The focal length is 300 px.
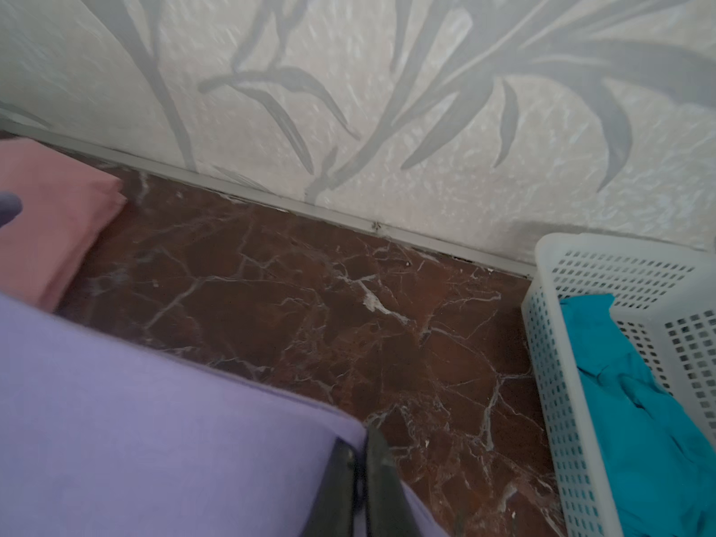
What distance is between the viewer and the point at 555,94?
0.302 meters

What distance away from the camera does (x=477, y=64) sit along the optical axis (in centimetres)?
29.9

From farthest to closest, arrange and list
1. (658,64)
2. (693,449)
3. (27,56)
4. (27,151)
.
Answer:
(27,56) > (27,151) > (693,449) > (658,64)

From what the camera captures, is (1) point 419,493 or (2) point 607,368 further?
(2) point 607,368

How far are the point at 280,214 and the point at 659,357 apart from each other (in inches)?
21.99

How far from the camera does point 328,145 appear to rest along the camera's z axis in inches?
16.18

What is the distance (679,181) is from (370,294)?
0.373 metres

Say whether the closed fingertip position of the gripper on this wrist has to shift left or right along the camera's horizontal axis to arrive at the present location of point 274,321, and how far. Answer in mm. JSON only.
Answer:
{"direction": "left", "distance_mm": 104}

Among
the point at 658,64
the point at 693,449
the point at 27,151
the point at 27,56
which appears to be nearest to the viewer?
the point at 658,64

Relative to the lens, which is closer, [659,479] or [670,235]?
[659,479]

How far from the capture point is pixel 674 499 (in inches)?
10.76

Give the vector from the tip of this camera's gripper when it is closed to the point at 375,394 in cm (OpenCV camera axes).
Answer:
(2.1, 8.5, 25.5)

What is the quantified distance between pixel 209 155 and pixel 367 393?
40.8cm

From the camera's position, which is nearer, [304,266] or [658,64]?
[658,64]

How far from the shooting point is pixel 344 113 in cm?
37.0

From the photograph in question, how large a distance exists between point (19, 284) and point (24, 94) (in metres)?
0.332

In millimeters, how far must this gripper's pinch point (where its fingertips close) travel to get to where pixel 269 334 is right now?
297

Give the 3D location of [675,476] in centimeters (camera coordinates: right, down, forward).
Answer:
(30.2, 18.5, 28.7)

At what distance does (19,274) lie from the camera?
33.3 cm

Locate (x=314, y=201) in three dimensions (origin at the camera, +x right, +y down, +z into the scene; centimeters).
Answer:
(-7.1, -10.3, 49.5)

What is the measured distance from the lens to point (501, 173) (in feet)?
1.259

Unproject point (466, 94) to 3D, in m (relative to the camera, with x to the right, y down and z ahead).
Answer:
(0.115, -0.173, 0.321)

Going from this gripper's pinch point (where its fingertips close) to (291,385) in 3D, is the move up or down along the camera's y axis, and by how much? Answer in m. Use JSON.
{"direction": "down", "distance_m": 0.074}

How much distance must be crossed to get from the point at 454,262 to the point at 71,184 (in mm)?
527

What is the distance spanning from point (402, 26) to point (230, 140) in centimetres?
27.9

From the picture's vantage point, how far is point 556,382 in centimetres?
31.1

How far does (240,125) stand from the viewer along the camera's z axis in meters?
0.418
